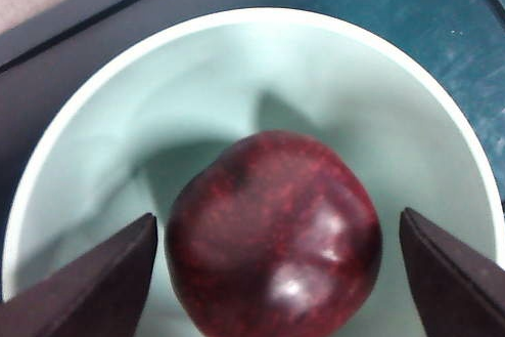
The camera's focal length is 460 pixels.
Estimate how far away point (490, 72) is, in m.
0.194
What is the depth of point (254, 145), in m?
0.125
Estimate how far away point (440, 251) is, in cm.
9.7
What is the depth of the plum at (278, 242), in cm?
11.6
